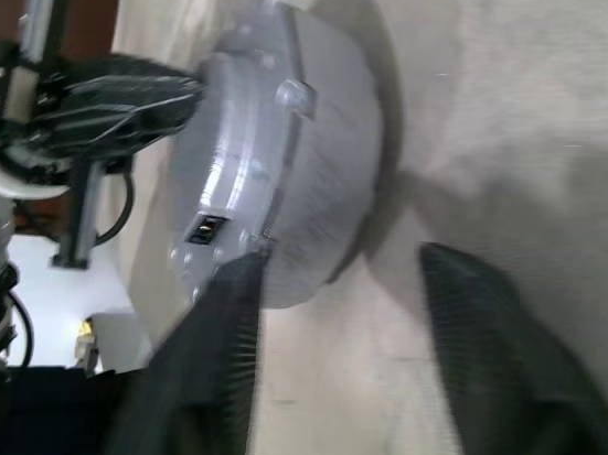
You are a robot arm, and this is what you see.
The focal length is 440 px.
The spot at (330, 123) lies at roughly 10.4 cm from the camera.
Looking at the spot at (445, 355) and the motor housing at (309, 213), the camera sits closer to the spot at (445, 355).
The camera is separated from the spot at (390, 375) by 12.3 cm.
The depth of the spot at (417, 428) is 11.3 cm.
